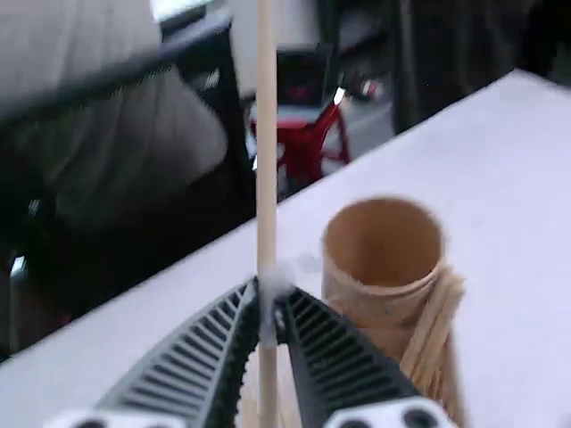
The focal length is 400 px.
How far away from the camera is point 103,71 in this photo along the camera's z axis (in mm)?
569

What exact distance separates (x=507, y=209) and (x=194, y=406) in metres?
0.479

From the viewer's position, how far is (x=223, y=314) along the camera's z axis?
0.111m

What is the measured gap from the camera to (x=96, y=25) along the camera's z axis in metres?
0.562

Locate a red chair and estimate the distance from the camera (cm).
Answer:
(308,137), 122.8 cm

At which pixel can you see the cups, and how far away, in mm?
(384, 254), 295 mm

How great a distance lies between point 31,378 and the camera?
442 millimetres

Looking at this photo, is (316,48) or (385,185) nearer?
(385,185)

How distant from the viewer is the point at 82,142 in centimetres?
62.5

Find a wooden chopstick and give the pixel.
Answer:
[266,134]

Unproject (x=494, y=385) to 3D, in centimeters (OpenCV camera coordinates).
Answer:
(17.6, 14.4, 34.1)

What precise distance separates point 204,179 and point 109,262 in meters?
0.237

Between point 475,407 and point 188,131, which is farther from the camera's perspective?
point 188,131

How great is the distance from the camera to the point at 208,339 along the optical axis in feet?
0.332

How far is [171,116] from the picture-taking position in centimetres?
67.1

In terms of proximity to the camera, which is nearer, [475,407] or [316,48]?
[475,407]

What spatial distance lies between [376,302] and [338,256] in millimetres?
58

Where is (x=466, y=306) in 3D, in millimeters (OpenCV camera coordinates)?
(177, 90, 399)

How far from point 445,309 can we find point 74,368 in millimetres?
402

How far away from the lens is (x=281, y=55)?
1.297m
